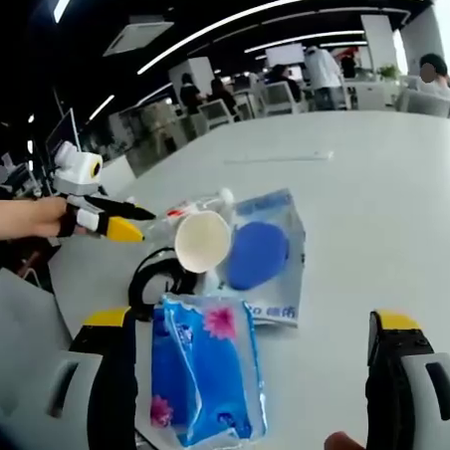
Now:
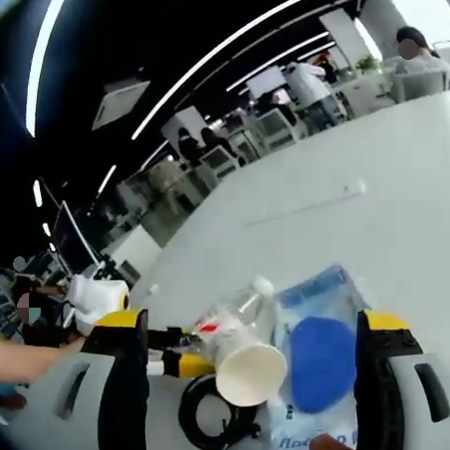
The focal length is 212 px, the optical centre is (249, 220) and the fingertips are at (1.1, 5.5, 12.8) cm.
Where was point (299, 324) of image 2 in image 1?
[245, 225]
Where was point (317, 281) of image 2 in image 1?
[268, 197]
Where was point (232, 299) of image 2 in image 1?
[200, 197]
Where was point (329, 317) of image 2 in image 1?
[269, 223]
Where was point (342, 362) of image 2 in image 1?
[272, 256]
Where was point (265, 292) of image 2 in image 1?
[227, 200]
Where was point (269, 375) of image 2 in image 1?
[215, 246]
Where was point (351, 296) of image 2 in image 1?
[290, 213]
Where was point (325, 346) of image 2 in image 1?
[261, 243]
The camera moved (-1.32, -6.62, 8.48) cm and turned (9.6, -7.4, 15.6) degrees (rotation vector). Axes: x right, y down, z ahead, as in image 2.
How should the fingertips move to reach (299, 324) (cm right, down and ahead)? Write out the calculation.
In image 1: (245, 225)
Lens distortion: too large to triangulate
Depth ≈ 22.0 cm
Right of the camera ≈ 5.8 cm
Down from the camera ≈ 12.1 cm
From the fingertips = (right, down, depth) - fingertips = (5.8, 12.1, 22.0) - (1.1, 5.5, 12.8) = (4.7, 6.6, 9.2) cm
Between the fingers? no
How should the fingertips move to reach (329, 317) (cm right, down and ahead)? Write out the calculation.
In image 1: (269, 223)
Lens distortion: too large to triangulate
Depth ≈ 20.6 cm
Right of the camera ≈ 8.9 cm
Down from the camera ≈ 10.8 cm
From the fingertips = (right, down, depth) - fingertips = (8.9, 10.8, 20.6) - (1.1, 5.5, 12.8) = (7.8, 5.3, 7.8) cm
Between the fingers? no
